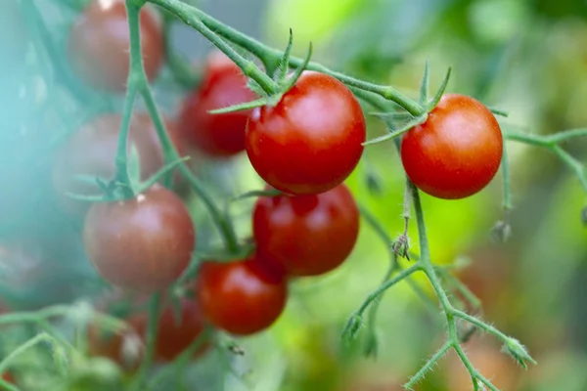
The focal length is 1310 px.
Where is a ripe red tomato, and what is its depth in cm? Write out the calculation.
Pixel: (103, 155)
Endpoints: (53, 183), (172, 122)
Apparent span = √((172 - 53)² + (183 - 122)²) = 134 px
Real span ≈ 3.4 cm
Distance from the camera = focal length × real span / apparent span = 1310 × 3.4 / 134 = 33.2 cm
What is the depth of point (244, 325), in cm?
33.0
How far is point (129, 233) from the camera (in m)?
0.30
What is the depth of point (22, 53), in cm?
35.8
